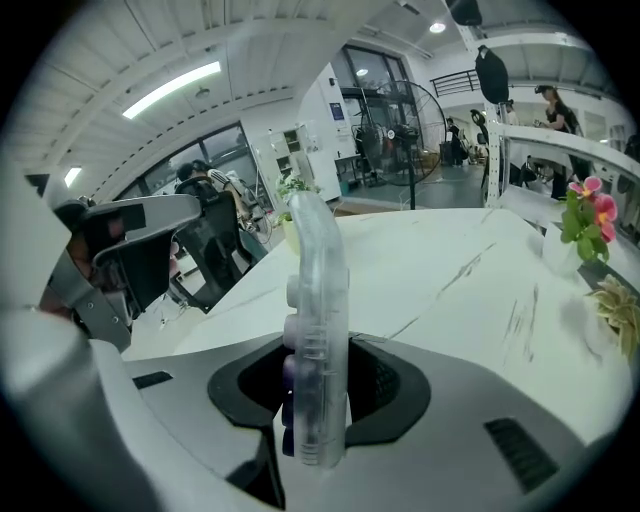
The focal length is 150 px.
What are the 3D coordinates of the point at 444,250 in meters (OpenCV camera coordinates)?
(0.213, -0.014, 0.217)

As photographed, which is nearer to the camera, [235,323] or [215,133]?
[235,323]

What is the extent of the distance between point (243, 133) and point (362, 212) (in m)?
2.914

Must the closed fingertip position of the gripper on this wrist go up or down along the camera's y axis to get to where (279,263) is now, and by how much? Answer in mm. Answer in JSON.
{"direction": "up", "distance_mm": 41}

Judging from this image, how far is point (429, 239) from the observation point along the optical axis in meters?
0.254

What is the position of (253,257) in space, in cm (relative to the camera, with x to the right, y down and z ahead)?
(-54.2, -0.7, 115.5)

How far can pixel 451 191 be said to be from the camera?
1.778 meters

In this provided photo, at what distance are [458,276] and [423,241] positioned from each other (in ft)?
0.345

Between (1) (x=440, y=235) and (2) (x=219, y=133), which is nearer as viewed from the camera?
(1) (x=440, y=235)

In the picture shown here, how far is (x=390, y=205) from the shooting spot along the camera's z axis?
191.9cm

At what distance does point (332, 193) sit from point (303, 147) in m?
1.081

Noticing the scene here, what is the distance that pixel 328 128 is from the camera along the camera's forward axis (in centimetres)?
276.6

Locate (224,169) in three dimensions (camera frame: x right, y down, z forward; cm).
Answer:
(-203.8, -188.5, 260.6)

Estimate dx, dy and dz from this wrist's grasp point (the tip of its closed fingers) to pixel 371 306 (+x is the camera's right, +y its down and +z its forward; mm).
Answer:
(71, 7, 73)

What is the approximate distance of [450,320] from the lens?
127mm

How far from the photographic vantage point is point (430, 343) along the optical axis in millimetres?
118

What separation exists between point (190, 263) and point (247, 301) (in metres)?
3.501

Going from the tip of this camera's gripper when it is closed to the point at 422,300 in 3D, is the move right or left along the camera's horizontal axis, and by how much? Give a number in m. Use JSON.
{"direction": "right", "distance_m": 0.131}

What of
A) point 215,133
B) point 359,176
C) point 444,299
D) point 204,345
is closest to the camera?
point 444,299

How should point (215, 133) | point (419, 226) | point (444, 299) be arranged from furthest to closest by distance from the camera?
1. point (215, 133)
2. point (419, 226)
3. point (444, 299)

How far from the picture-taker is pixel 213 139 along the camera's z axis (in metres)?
2.245

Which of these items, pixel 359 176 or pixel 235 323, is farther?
pixel 359 176

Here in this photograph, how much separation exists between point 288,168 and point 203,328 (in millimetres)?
3035

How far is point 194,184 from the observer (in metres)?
0.621

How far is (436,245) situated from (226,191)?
1.082 m

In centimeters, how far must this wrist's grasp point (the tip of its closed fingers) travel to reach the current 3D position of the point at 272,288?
18.4

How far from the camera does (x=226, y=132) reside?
2287mm
